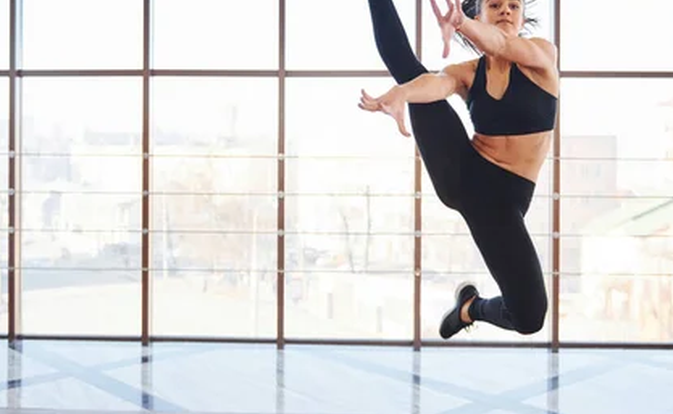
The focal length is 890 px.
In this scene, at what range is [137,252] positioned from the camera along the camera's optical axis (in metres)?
5.87

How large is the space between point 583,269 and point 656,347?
69 cm

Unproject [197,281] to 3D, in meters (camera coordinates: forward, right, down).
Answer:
(5.88, -0.91, 0.48)

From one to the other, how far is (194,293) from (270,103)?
1342mm

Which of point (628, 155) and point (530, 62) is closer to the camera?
point (530, 62)

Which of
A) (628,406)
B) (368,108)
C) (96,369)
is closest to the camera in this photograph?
(368,108)

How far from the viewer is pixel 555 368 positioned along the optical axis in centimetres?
522

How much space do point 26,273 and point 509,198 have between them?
4170mm

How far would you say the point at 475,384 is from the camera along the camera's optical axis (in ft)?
15.9

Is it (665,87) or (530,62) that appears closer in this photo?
(530,62)

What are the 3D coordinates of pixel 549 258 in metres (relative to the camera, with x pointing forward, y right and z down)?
(5.63, 1.35, 0.33)

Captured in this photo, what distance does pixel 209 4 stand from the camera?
226 inches

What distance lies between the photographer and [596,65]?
5.60 metres

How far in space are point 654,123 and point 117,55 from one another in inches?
137

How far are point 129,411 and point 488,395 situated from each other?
1793 millimetres

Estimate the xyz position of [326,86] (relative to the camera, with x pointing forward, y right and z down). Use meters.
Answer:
(5.70, -0.06, -0.77)

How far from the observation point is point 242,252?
5.83 metres

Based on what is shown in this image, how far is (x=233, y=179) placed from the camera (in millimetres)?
5800

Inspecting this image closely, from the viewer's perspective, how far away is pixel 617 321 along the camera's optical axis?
5731 millimetres

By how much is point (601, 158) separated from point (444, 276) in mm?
1233

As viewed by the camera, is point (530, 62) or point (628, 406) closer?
point (530, 62)

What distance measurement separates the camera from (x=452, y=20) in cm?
250

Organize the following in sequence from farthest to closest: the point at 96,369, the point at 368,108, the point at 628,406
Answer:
the point at 96,369
the point at 628,406
the point at 368,108
